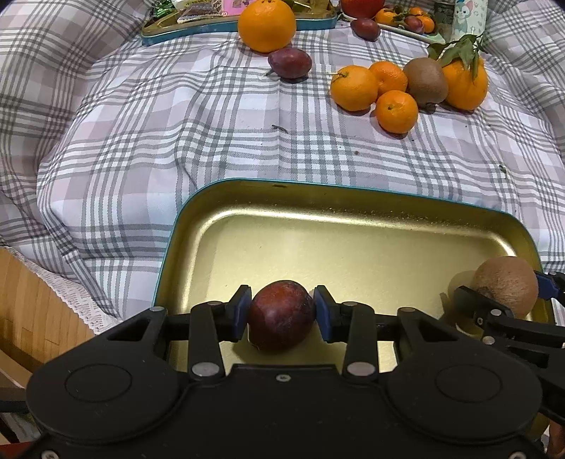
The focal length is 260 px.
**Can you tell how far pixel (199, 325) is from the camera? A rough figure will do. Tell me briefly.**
From the lens, pixel (199, 325) is about 83 millimeters away.

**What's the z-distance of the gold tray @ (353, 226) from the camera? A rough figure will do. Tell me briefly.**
The camera depth at the gold tray @ (353, 226) is 191 millimeters.

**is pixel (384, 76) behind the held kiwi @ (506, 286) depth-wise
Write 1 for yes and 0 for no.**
1

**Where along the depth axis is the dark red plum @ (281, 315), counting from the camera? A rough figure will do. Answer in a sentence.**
From the lens, the dark red plum @ (281, 315) is about 126 millimeters away.

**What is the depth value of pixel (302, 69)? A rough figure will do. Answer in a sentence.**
Seen from the camera, pixel (302, 69) lies at a depth of 223 millimeters.

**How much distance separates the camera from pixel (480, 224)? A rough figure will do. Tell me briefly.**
Pixel (480, 224) has a depth from the camera of 188 millimeters.

